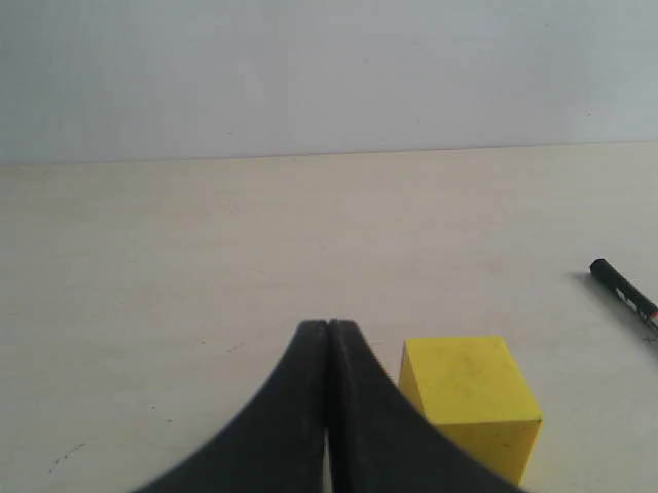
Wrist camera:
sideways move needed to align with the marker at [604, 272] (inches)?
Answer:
9.2 in to the right
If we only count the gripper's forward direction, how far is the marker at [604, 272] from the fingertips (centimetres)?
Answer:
29.3 cm
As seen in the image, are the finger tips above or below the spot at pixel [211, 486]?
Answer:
above
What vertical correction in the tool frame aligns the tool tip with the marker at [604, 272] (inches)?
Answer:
4.7 in down
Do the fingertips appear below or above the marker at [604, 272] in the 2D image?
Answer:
below
